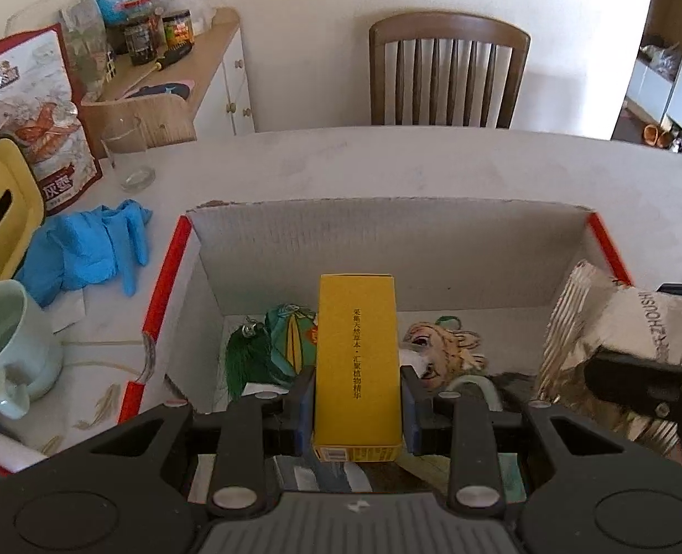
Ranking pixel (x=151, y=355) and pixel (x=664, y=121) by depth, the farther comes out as pixel (x=664, y=121).
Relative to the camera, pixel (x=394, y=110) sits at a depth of 1.09 metres.
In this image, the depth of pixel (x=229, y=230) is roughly 0.27 metres.
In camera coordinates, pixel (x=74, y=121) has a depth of 0.40 metres.
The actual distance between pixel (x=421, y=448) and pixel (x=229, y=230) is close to 0.20 metres.
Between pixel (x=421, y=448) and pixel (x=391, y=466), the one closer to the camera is pixel (x=421, y=448).
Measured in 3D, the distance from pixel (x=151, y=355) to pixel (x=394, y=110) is 1.06 metres.
